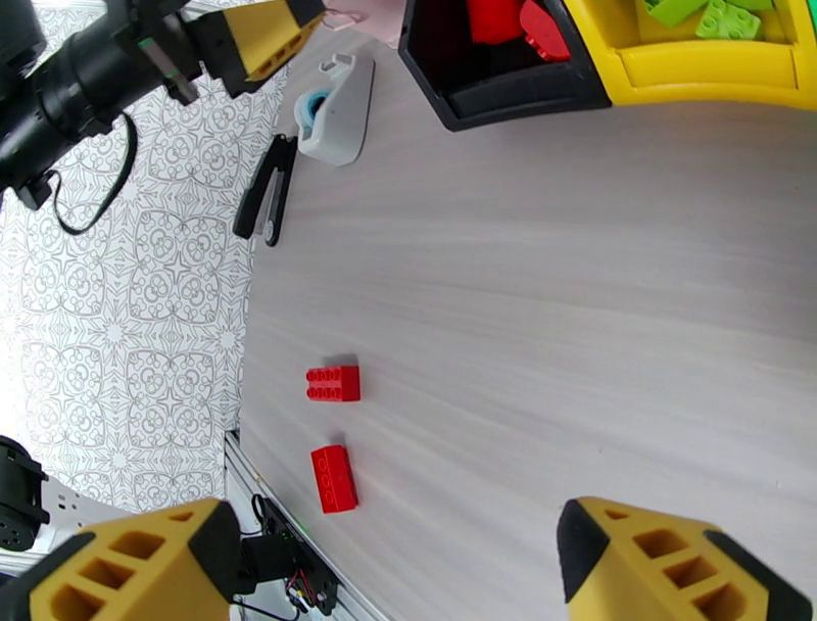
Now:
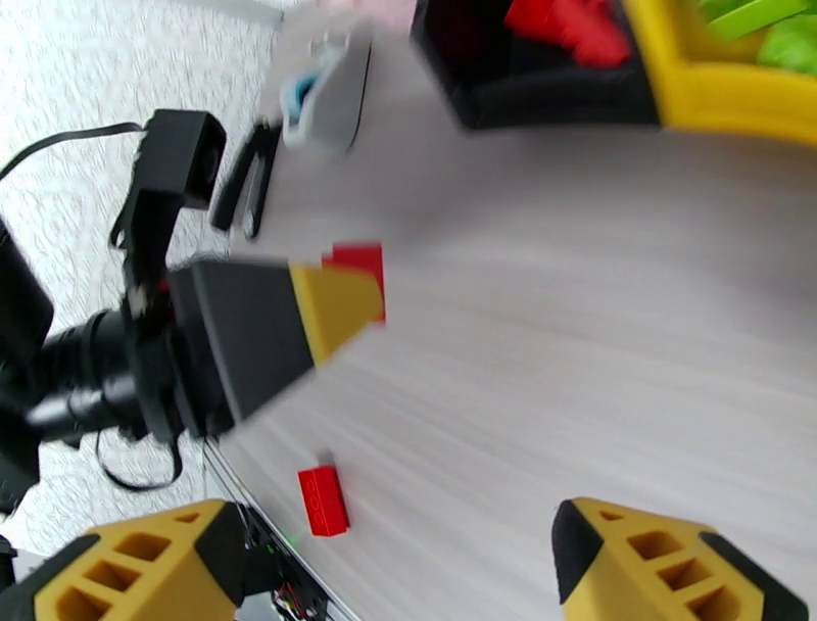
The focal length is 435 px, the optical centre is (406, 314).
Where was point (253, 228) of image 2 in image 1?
[273, 234]
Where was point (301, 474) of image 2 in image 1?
[314, 454]
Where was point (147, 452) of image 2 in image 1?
[170, 451]
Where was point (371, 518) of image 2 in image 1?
[380, 495]
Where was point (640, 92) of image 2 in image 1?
[588, 77]
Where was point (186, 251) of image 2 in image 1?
[211, 260]
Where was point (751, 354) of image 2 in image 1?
[712, 299]
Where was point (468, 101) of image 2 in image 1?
[451, 103]
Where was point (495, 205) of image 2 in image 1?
[482, 193]
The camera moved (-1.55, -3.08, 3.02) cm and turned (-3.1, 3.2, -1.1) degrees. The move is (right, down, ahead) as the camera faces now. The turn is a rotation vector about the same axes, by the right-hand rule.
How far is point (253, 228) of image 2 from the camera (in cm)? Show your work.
In image 1: (273, 234)
Lens distortion: too large to triangulate
Depth ≈ 49.6 cm
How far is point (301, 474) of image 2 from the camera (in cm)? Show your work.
In image 1: (314, 454)
Lens distortion: too large to triangulate
Depth ≈ 35.9 cm
